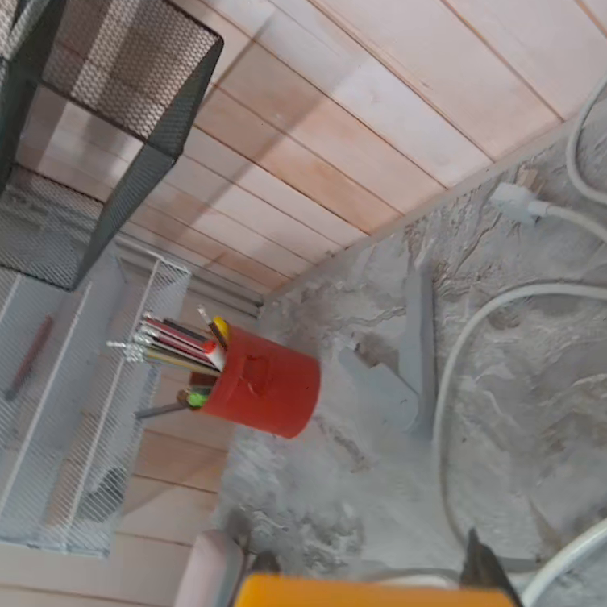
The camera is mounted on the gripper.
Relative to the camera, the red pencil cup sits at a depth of 56.6 cm.
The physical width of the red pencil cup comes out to 10.8 cm.
